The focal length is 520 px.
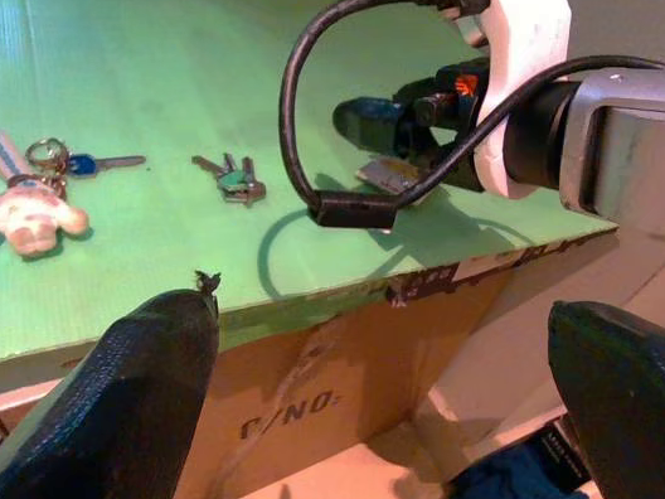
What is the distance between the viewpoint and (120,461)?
61 mm

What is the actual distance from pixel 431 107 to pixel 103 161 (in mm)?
203

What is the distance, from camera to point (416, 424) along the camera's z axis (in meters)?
0.87

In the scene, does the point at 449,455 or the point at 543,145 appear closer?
the point at 543,145

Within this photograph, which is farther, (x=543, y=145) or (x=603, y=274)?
(x=603, y=274)

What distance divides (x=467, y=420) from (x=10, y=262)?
70.6 centimetres

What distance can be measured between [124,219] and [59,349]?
0.08m

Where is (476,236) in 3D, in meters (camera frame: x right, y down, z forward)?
(0.097, -0.008, 0.343)

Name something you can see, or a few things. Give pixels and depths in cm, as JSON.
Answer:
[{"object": "carton", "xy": [312, 392], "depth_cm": 54.7}]

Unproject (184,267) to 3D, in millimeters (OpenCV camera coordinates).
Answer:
(-78, 10, 271)

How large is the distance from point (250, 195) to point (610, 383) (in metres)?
0.27

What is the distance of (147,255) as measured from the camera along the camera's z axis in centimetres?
27.2

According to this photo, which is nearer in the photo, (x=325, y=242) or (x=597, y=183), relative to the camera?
(x=597, y=183)

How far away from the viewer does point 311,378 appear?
0.51 meters

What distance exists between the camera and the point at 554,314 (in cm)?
10.0

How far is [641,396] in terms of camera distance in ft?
0.23

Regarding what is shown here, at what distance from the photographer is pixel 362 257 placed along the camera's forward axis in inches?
12.05

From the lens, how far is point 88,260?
0.26 meters
